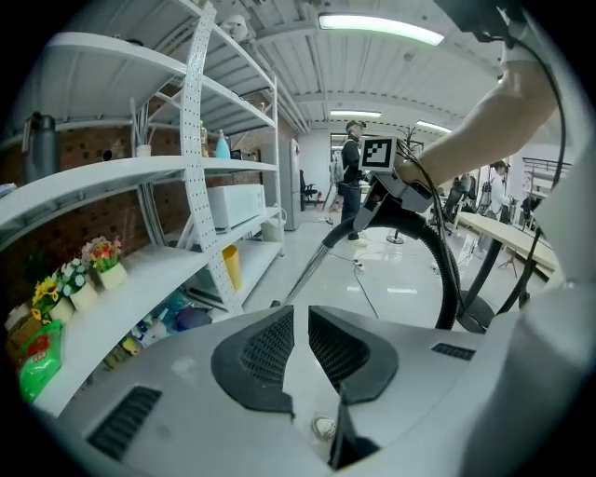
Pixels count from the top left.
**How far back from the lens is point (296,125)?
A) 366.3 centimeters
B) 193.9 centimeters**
A) 366.3 centimeters

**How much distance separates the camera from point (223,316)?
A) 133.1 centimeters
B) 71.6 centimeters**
B) 71.6 centimeters

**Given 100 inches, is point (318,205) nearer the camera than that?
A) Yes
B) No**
B) No

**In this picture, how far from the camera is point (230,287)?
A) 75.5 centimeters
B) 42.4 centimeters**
A) 75.5 centimeters

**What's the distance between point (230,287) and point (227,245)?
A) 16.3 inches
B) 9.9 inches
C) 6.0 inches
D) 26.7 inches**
B) 9.9 inches

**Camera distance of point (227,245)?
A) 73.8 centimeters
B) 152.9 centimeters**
A) 73.8 centimeters

